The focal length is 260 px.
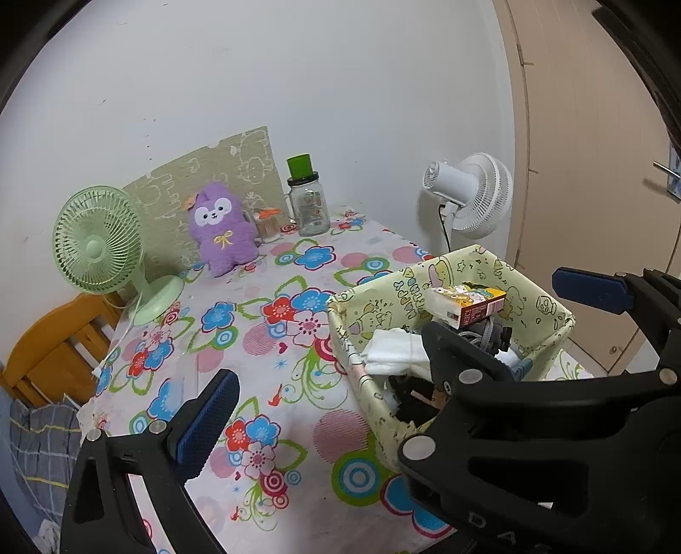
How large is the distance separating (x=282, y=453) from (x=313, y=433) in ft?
0.130

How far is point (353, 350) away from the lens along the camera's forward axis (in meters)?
0.195

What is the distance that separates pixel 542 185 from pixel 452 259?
103.3 cm

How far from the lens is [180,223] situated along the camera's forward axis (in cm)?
56.5

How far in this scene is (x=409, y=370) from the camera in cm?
17.6

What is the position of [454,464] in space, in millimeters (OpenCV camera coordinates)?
(23, 35, 43)

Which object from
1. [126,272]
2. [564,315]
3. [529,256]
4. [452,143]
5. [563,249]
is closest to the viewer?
[564,315]

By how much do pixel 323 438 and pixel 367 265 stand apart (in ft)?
1.018

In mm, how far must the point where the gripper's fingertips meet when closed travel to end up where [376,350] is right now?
57

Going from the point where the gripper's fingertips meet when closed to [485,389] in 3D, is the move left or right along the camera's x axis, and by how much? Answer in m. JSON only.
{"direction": "right", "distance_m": 0.036}

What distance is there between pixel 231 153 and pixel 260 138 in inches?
3.18

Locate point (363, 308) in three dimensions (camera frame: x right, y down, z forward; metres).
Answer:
(0.020, 0.011, 0.265)

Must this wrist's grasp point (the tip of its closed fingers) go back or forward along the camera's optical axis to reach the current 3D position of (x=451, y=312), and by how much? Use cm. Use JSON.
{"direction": "forward", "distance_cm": 8.6}

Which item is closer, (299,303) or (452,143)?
(299,303)

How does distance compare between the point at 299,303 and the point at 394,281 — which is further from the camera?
the point at 299,303

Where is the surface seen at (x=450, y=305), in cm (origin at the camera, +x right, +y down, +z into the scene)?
(9.4, 0.7, 21.8)

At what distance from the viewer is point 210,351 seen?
364 millimetres

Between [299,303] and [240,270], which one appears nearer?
[299,303]

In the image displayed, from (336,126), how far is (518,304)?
64.3 cm

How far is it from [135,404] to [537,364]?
51.4 cm

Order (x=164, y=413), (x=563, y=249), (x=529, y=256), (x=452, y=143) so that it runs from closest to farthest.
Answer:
(x=164, y=413) < (x=452, y=143) < (x=563, y=249) < (x=529, y=256)

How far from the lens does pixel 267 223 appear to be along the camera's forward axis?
59.6 centimetres

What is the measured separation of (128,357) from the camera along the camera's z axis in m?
0.384

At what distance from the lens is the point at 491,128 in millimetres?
801

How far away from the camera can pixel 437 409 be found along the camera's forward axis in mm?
191

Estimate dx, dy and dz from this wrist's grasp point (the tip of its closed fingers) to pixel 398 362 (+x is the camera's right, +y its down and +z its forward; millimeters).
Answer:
(38, 10, 45)

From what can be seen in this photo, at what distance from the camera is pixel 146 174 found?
0.455 metres
